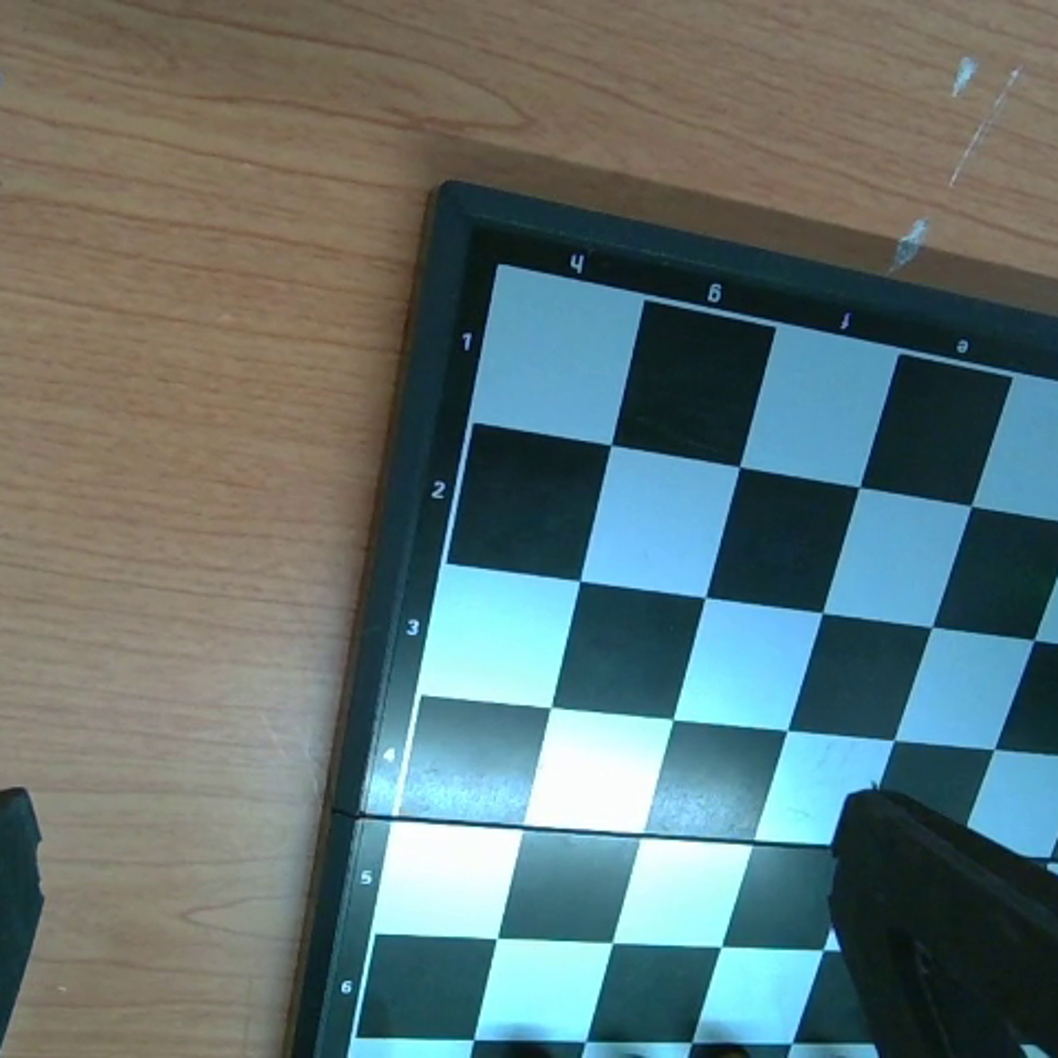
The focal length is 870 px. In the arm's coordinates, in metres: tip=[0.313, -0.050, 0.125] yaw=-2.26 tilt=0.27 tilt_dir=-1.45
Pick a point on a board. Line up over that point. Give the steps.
Board: pixel (759, 538)
Going straight down, the gripper lands at: (349, 569)
Error right in the image ≈ 0.094 m
Error up in the image ≈ 0.007 m
Image right, in the arm's axes = (cos(yaw), sin(yaw)) = (cos(-2.26), sin(-2.26)) = (-0.636, -0.772)
Image up, in the arm's axes = (-sin(yaw), cos(yaw)) = (0.772, -0.636)
Move = error right × image right + error up × image up = 0.094 × (-0.636, -0.772) + 0.007 × (0.772, -0.636) = (-0.054, -0.077) m
Target = tip + move = (0.313, -0.050) + (-0.054, -0.077) = (0.259, -0.127) m
Distance to move = √((-0.054)² + (-0.077)²) = 0.094 m
Lined up already (within 0.02 m)? 0.094 ≥ 0.02, so no
